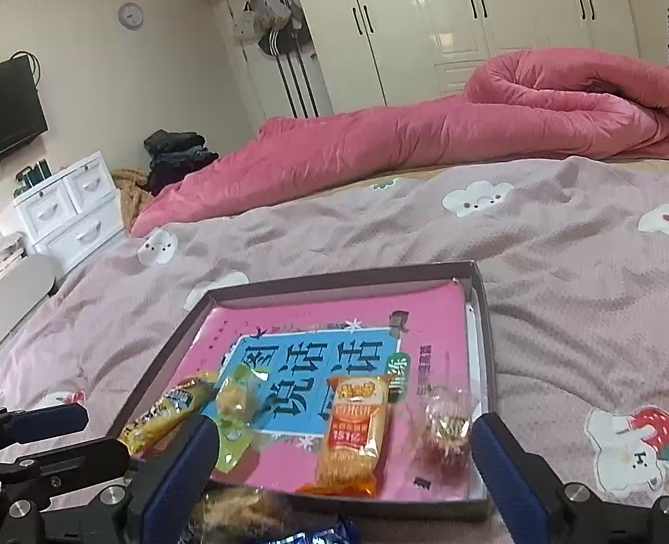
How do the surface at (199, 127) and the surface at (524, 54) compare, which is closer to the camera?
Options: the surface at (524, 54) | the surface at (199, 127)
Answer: the surface at (524, 54)
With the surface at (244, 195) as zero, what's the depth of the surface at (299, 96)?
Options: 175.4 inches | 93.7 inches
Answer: 93.7 inches
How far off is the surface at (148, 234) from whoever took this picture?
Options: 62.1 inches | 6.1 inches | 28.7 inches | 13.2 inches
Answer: 28.7 inches
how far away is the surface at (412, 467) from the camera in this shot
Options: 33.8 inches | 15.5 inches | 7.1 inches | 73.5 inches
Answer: 7.1 inches
